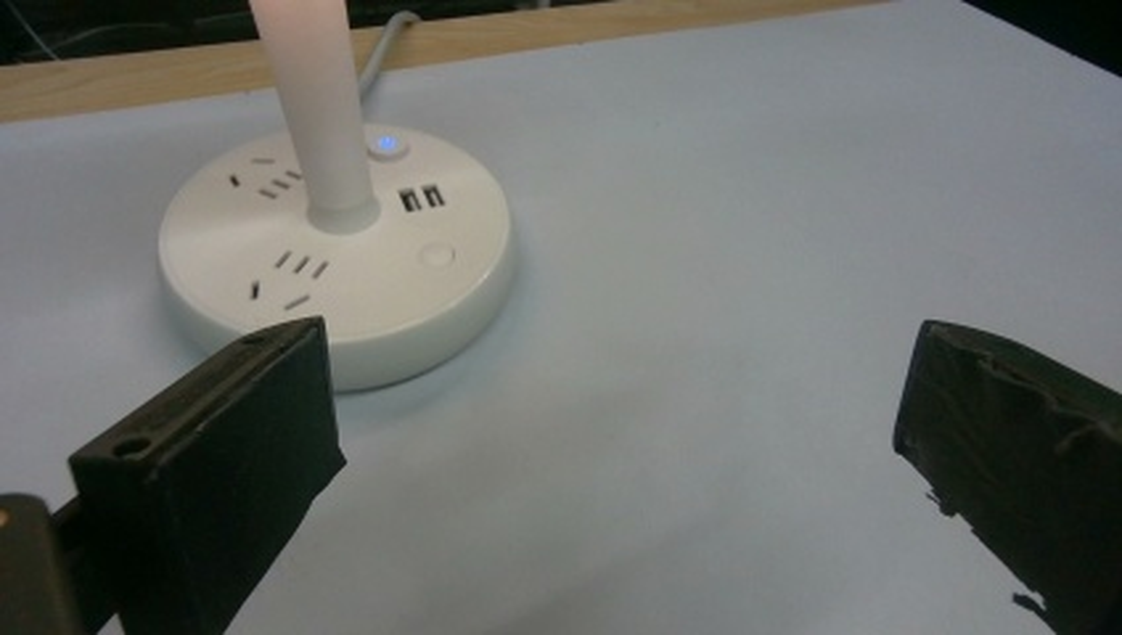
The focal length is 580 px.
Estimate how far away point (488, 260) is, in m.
0.191
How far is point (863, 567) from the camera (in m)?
0.167
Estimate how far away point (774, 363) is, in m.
0.214
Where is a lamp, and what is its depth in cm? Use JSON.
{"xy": [337, 244], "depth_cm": 18.5}
